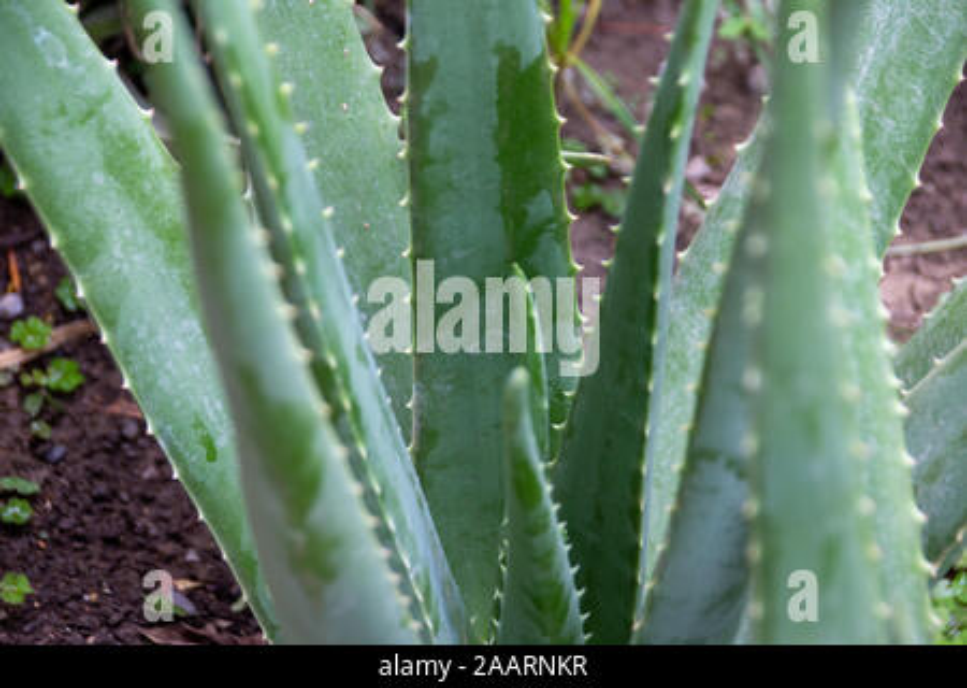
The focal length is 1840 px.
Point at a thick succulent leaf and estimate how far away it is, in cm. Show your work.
Pixel: (877, 396)
Opposite edges: (847, 99), (912, 641)
Apparent span = √((912 − 847)² + (641 − 99)²) = 546 px
True span ≈ 23.0 cm
Depth = focal length × true span / apparent span = 1840 × 23.0 / 546 = 77.5 cm
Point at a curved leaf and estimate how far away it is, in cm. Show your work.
Pixel: (533, 538)
Opposite edges: (514, 370), (544, 643)
Apparent span = √((544 − 514)² + (643 − 370)²) = 275 px
True span ≈ 11.5 cm
Depth = focal length × true span / apparent span = 1840 × 11.5 / 275 = 76.9 cm
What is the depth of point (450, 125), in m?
0.91
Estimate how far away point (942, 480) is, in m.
0.88
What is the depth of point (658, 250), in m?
0.79
